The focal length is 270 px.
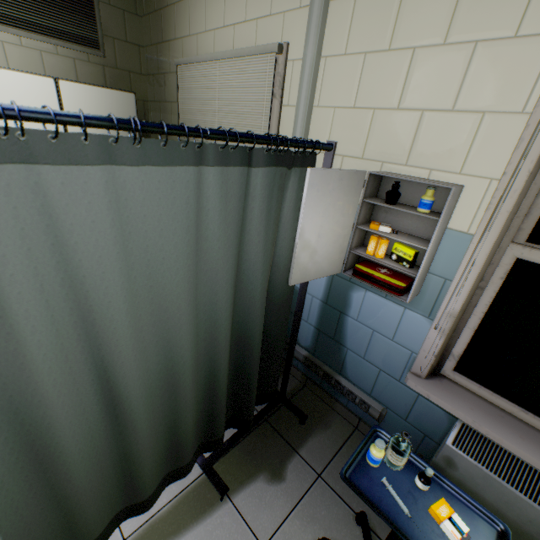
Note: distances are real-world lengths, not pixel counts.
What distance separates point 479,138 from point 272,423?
83.2 inches

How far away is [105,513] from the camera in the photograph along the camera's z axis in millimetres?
1158

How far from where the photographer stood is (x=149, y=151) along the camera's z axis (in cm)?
73

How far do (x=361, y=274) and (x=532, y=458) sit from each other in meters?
1.12

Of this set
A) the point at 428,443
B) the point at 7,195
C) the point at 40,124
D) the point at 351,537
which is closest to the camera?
the point at 7,195

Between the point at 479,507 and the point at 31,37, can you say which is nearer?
the point at 479,507

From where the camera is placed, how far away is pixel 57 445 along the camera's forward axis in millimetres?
847

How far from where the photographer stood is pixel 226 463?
1.74 meters

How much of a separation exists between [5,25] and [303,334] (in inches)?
138

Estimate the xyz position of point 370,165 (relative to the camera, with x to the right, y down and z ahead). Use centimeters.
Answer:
(57, -59, 153)

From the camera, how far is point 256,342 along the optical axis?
4.70 feet

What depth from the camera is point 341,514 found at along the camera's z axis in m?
1.57

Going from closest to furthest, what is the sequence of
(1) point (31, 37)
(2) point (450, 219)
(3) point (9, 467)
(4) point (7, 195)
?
(4) point (7, 195) < (3) point (9, 467) < (2) point (450, 219) < (1) point (31, 37)

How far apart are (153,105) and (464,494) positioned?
3.97 m

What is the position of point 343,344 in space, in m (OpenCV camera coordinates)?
(0.54, 0.55, 1.97)

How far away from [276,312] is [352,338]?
0.69m

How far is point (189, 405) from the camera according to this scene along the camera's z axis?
1.27 m

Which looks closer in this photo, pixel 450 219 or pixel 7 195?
pixel 7 195

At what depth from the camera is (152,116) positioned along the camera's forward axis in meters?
3.14

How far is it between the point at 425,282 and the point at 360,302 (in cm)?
43

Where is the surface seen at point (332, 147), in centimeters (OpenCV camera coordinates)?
(31, -60, 132)

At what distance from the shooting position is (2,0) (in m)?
2.14

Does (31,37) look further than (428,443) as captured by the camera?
Yes
